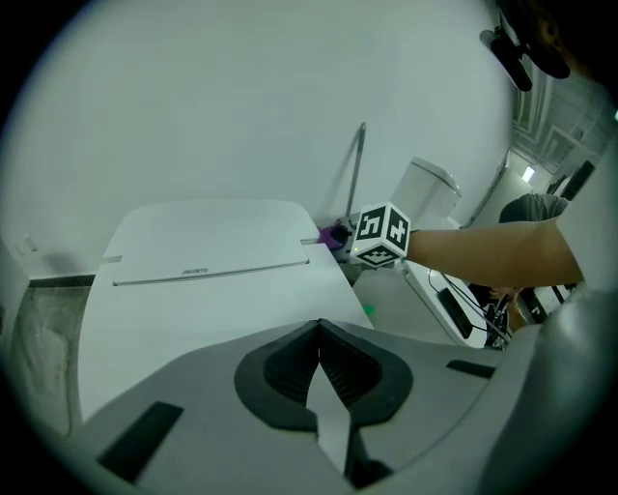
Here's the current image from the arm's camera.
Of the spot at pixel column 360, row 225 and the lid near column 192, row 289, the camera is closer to the lid near column 192, row 289.
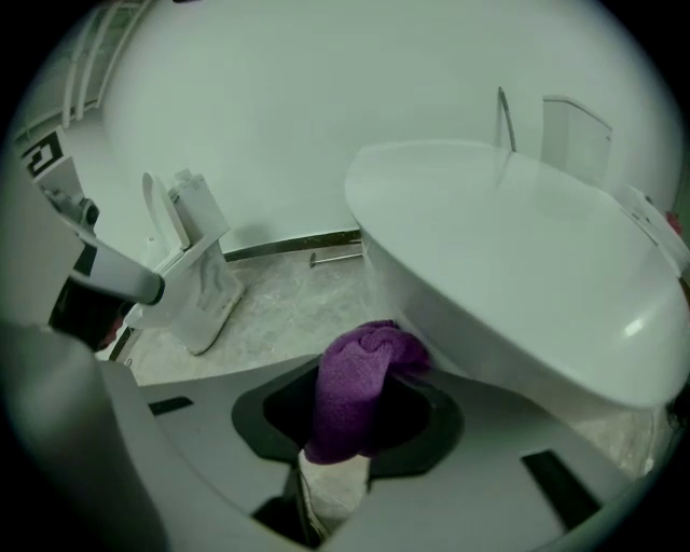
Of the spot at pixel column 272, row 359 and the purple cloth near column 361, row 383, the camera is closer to the purple cloth near column 361, row 383.
